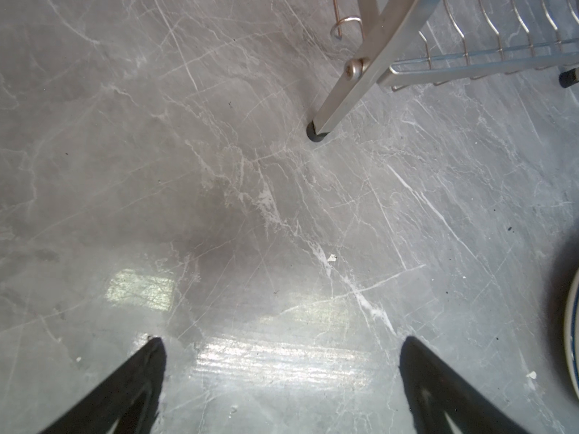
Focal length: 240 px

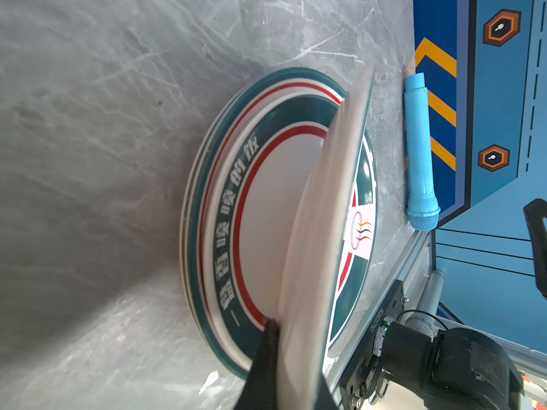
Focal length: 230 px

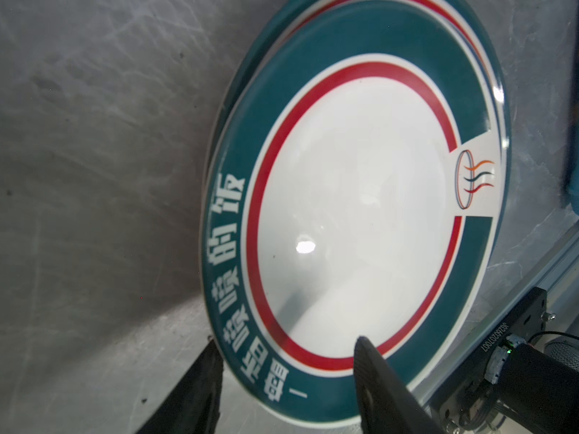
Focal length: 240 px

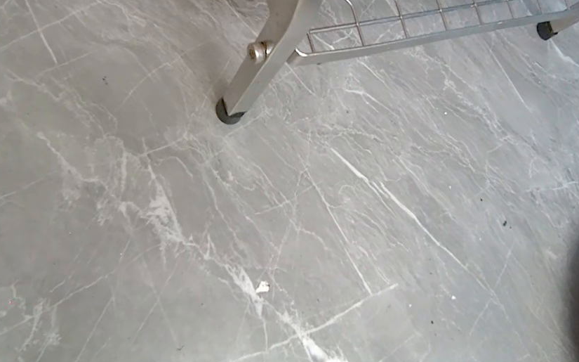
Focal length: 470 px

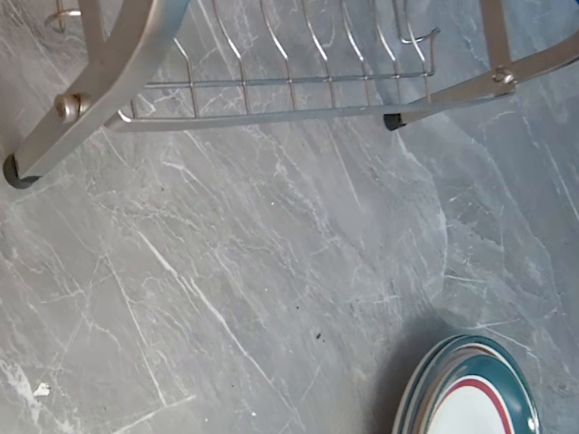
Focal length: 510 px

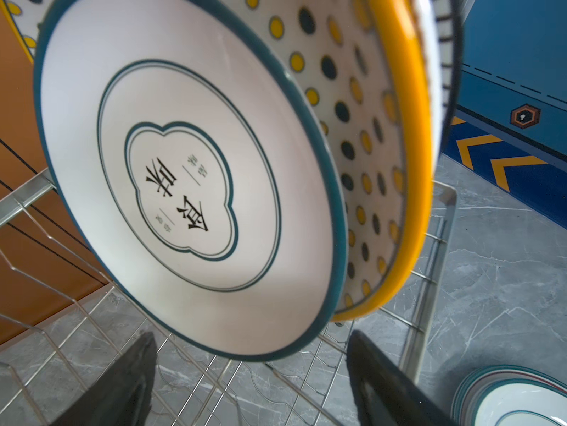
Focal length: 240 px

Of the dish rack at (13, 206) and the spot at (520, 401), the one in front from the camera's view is the dish rack at (13, 206).
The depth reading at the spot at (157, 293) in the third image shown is 4.4 inches.
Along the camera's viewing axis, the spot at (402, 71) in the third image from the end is 13.3 inches out.
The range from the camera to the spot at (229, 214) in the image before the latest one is 12.3 inches.
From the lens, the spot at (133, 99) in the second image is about 4.3 inches away.
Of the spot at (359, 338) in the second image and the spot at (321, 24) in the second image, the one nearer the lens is the spot at (321, 24) in the second image.
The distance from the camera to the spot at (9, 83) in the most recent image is 8.1 inches.
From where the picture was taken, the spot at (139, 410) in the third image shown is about 4.6 inches away.
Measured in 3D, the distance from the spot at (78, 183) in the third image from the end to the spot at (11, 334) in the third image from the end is 2.7 inches.
